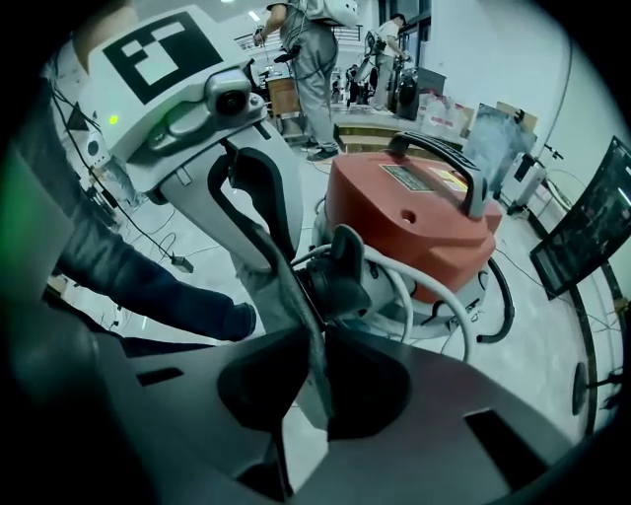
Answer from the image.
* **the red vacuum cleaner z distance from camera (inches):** 3.9
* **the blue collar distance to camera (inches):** not found
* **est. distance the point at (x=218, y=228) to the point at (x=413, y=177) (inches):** 7.6
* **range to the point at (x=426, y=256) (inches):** 3.9
